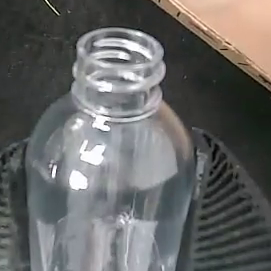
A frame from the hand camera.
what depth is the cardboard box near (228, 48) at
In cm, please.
16 cm
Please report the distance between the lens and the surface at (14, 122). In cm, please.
21 cm
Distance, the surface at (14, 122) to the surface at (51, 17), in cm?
5 cm
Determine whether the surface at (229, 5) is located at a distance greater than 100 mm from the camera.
yes
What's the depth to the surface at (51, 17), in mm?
202 mm
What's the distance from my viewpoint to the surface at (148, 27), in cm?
20 cm
